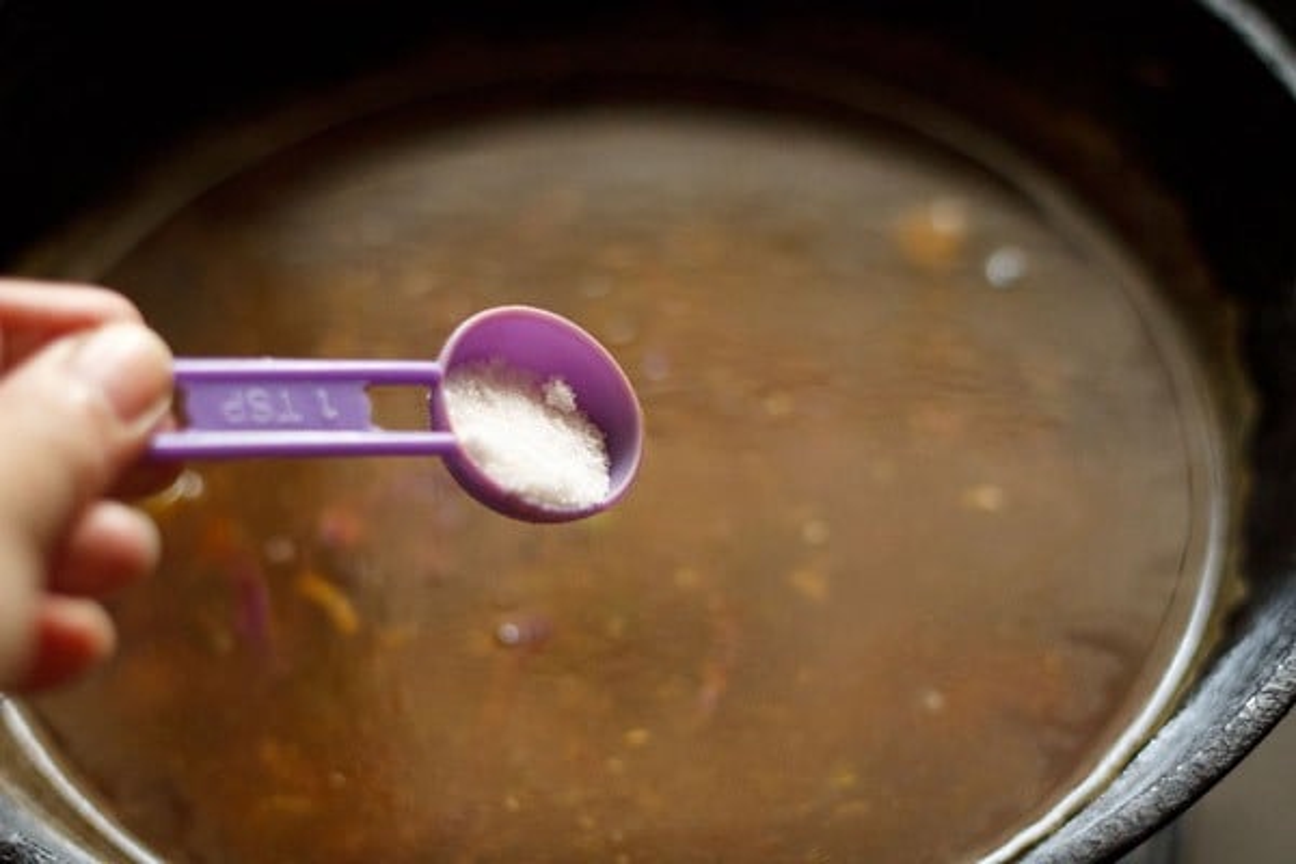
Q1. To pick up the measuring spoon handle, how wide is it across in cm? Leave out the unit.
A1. 1.3

